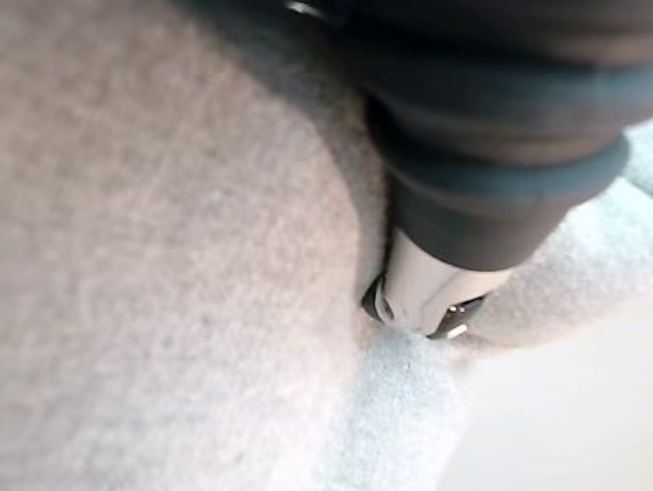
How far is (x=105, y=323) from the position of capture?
0.056 metres

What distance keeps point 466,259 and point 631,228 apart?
46 millimetres

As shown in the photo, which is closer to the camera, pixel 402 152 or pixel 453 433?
pixel 402 152

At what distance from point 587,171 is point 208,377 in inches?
2.61

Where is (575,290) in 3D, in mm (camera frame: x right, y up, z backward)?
(52, -9, -90)

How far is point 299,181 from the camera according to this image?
0.241 feet

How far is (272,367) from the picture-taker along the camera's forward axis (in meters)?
0.077

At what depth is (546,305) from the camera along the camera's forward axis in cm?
9.2

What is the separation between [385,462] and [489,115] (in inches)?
3.64

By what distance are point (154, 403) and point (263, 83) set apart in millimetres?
53

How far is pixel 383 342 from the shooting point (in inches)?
3.94

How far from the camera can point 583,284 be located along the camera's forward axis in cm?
8.9

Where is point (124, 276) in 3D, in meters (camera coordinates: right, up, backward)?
(-0.028, -0.004, -0.057)

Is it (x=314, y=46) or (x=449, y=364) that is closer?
(x=314, y=46)

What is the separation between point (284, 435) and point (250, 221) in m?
0.044

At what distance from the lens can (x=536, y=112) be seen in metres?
0.051

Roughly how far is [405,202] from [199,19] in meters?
0.044

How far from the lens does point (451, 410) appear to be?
11.9cm

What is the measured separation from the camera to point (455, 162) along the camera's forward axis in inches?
2.39

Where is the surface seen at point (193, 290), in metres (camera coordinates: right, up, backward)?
(-0.021, -0.007, -0.064)

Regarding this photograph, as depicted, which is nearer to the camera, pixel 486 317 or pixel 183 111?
pixel 183 111
